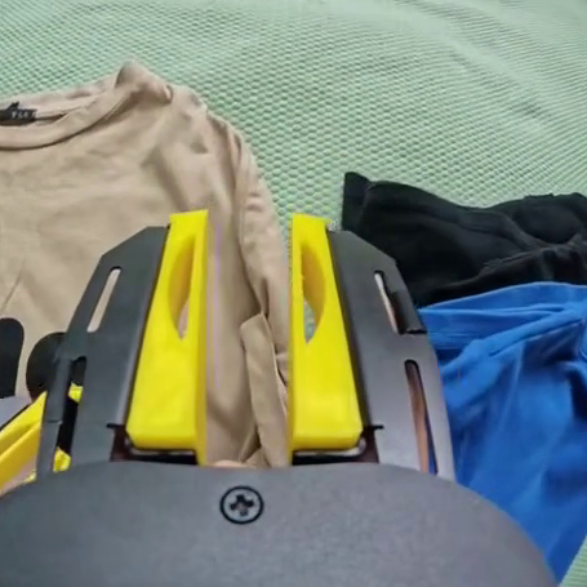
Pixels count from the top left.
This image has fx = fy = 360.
- How far from the camera would you say the point at x=483, y=134 is?
- 13.5 in
- Next, the distance between the point at x=480, y=44 and the t-shirt at x=19, y=198.
- 22.9 in
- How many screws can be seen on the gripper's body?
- One screw
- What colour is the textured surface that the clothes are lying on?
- The surface is light green.
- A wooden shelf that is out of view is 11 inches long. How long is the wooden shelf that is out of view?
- The wooden shelf is 11 inches long.
- How far does the point at x=476, y=192 sit from the point at x=483, y=134?
- 3.1 in
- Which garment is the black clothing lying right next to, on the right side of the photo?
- The blue one
- Depth of the point at x=573, y=294 from the viewer?
- 8.8 in
